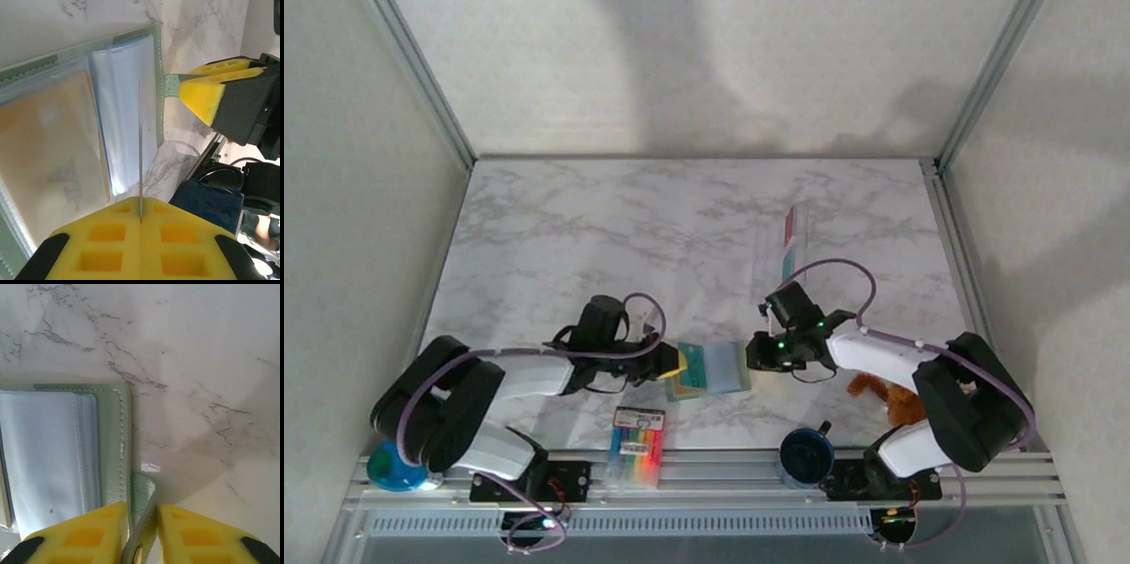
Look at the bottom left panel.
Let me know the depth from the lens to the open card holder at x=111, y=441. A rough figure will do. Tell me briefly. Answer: About 11 cm from the camera.
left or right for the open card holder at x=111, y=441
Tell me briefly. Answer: Going by the photo, left.
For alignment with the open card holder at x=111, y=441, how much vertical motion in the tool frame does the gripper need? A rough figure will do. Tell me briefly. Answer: 2 cm up in the tool frame.
